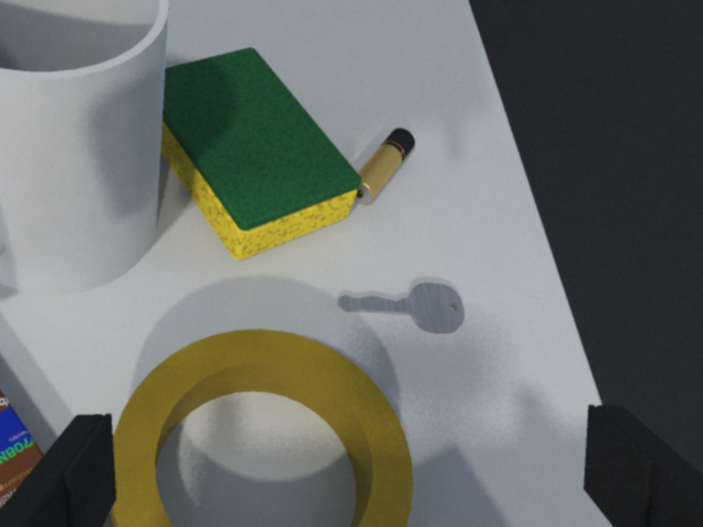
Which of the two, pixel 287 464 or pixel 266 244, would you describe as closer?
pixel 287 464

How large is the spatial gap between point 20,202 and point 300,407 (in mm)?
131

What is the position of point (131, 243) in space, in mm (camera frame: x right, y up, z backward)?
(-90, 8, -302)

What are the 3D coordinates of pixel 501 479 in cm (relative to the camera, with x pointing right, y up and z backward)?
(6.0, -8.7, -30.1)

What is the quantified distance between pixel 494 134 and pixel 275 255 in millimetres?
163

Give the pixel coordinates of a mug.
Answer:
(32, 139)

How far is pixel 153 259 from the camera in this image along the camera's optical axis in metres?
0.322

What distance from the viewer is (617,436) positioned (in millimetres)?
155

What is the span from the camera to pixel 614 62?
1827mm

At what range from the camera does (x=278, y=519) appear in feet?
0.884

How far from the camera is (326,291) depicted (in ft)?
1.097

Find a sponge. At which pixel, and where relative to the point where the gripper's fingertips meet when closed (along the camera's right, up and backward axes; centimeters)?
[250,153], offset (-4.6, 9.3, -16.4)

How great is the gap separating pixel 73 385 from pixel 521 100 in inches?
59.24

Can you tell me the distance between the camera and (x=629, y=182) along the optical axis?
156.9 cm

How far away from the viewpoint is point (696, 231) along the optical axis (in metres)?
1.530

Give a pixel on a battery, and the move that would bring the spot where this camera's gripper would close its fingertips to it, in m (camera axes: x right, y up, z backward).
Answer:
[383,164], offset (0.016, 0.093, -0.202)

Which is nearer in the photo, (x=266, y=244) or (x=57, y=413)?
(x=57, y=413)

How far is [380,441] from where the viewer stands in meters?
0.271

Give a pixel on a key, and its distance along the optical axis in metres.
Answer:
[419,305], 0.338 metres

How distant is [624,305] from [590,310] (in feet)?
0.244
